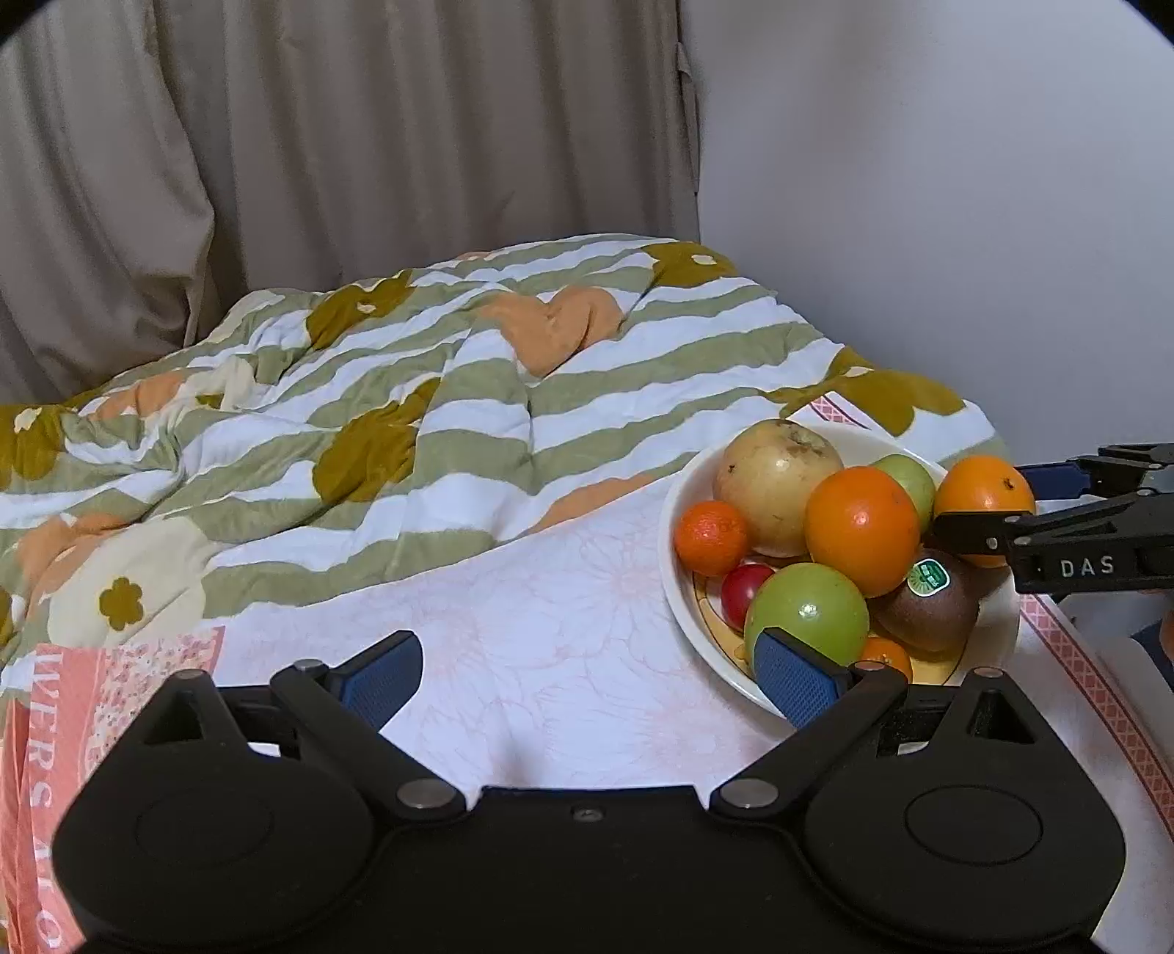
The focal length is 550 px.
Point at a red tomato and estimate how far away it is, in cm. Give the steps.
Position in the image: (735, 581)
Opposite edges: (725, 618), (755, 564)
Span in the image = √((755 - 725)² + (618 - 564)²) = 62 px
Physical span ≈ 2.9 cm
Distance from the camera = focal length · physical span / span in the image = 550 · 2.9 / 62 = 25.7 cm
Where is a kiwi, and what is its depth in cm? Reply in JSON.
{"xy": [931, 610], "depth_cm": 21.3}
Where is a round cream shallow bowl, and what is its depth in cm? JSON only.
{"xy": [992, 641], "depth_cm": 21.3}
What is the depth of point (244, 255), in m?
0.948
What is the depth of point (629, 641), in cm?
26.1
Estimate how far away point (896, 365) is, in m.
0.836
